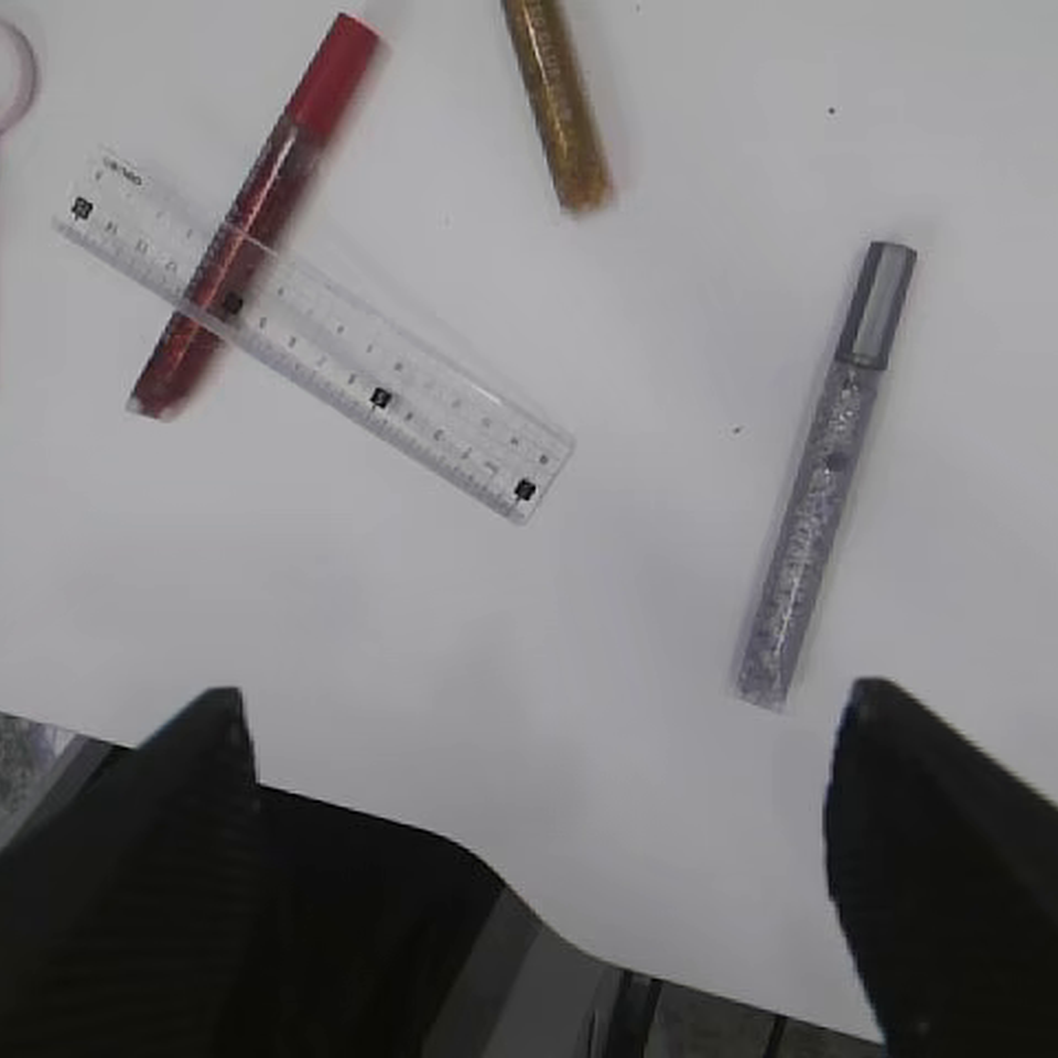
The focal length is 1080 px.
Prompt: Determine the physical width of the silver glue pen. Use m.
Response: Roughly 0.015 m

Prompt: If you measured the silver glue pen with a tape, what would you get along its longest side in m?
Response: Roughly 0.129 m

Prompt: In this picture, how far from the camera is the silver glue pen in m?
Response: Roughly 0.289 m

